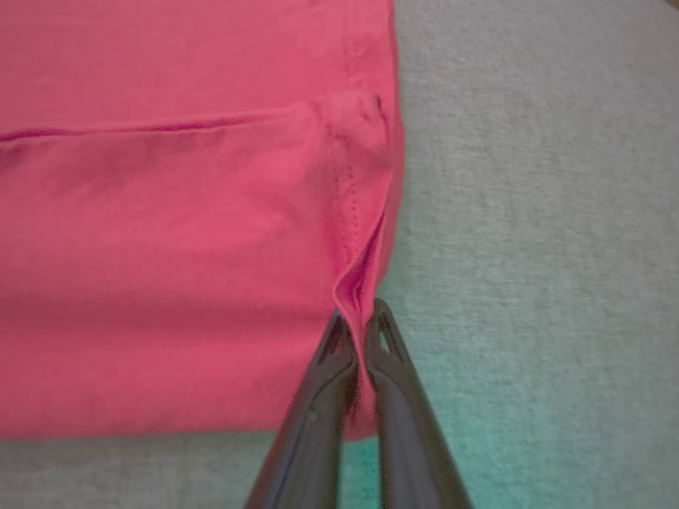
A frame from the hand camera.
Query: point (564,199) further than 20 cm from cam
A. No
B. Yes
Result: A
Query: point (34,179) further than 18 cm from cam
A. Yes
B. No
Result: B
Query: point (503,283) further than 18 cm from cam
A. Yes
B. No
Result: B
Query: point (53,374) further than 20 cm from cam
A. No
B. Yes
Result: A
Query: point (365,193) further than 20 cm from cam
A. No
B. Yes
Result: A
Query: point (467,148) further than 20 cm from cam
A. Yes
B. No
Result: B
